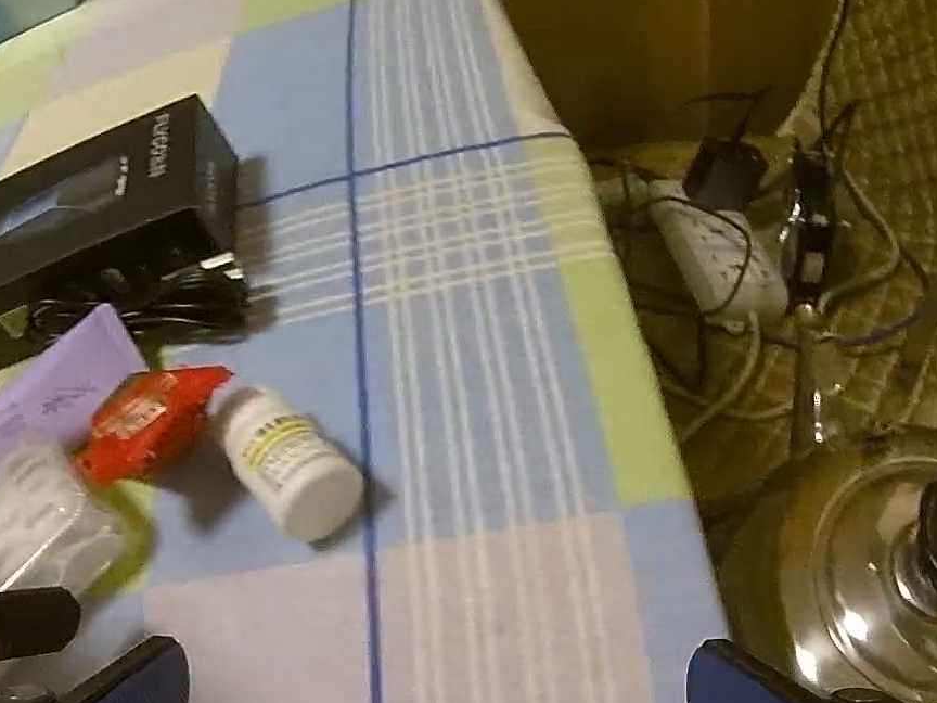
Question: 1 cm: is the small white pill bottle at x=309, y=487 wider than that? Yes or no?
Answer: yes

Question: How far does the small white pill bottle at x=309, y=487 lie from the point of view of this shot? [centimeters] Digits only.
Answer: 21.8

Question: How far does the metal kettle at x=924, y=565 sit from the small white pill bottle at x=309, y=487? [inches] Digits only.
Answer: 10.8

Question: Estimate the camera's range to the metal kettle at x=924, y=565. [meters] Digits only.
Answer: 0.315

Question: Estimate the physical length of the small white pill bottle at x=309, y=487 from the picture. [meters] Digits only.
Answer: 0.053

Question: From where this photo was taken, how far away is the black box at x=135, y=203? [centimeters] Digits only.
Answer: 28.3

